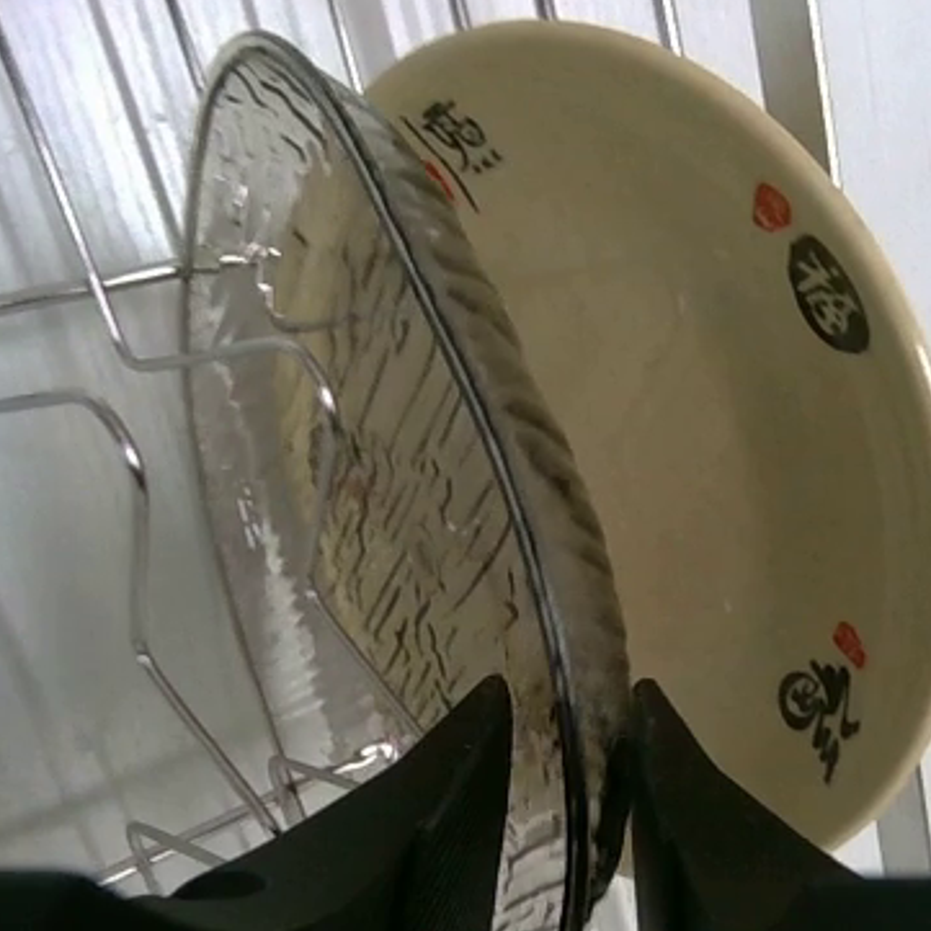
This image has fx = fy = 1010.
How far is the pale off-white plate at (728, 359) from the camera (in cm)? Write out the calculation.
Actual size ≈ 11.9 cm
Opposite edges: (557, 23), (904, 778)
Size in pixels = √((904 - 557)² + (778 - 23)²) = 831 px
Depth = focal length · actual size / size in pixels = 1010 · 11.9 / 831 = 14.5 cm
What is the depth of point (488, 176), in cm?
16.5
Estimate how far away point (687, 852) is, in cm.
8.4
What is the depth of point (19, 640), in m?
0.207
